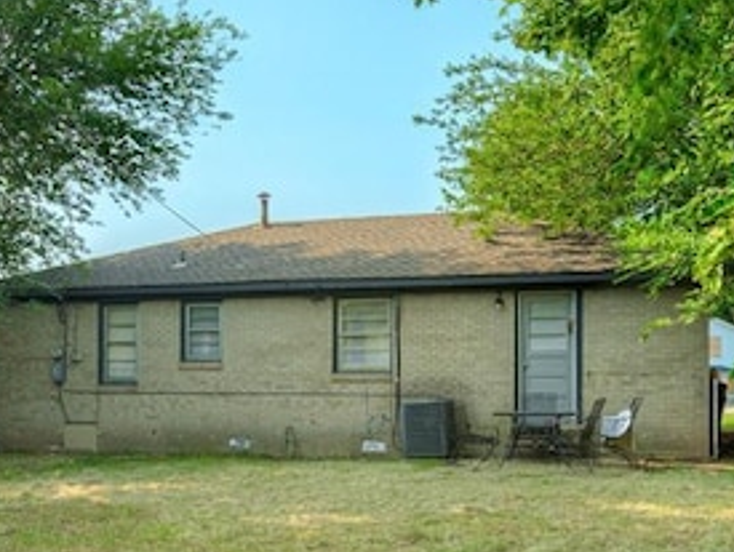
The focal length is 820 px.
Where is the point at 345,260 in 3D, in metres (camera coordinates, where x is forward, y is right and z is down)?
(14.22, -0.39, -0.21)

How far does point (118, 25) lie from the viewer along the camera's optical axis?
14303 millimetres

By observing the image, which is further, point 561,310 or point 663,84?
point 561,310

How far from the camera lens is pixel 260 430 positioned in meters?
13.5

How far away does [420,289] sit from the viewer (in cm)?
1308

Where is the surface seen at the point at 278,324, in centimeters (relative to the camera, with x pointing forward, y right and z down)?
(1373, -150, 85)

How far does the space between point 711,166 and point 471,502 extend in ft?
13.0

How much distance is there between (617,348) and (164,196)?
8.26 m

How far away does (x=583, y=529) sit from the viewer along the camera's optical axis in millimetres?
6727

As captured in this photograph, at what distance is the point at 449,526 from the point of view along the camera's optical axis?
684 cm

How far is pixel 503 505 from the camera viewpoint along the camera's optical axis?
26.2 ft

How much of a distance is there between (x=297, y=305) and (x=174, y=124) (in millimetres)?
4025

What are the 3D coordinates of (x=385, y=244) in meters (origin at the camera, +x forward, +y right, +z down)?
(15.12, 0.31, -0.51)

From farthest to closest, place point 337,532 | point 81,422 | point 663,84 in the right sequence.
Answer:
point 81,422 → point 337,532 → point 663,84

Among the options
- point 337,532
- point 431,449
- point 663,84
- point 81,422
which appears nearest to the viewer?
point 663,84

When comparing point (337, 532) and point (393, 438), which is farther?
point (393, 438)

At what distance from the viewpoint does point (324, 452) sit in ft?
43.2

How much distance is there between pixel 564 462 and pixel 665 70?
930 cm

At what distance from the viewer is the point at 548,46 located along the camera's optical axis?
14.1ft

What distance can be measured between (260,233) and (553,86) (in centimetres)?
706

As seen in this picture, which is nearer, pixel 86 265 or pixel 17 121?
pixel 17 121

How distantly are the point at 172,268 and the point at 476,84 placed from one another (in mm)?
6196

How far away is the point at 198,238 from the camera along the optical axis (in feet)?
56.2
